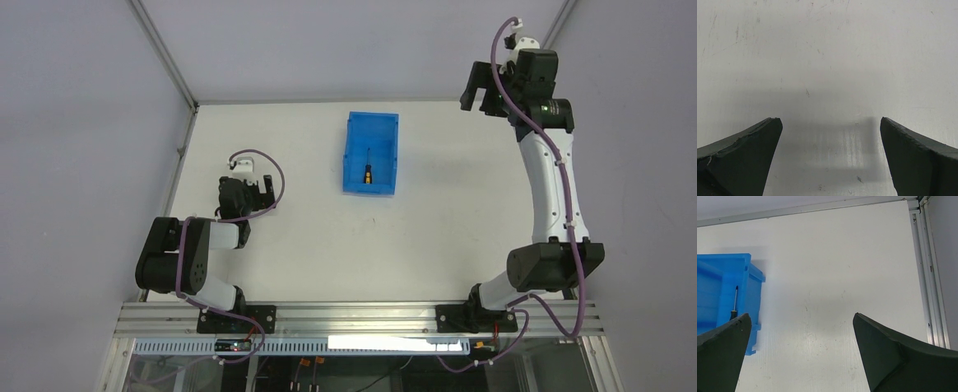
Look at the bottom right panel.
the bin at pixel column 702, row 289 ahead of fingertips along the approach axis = 22 centimetres
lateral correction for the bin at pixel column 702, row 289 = 26 centimetres to the left
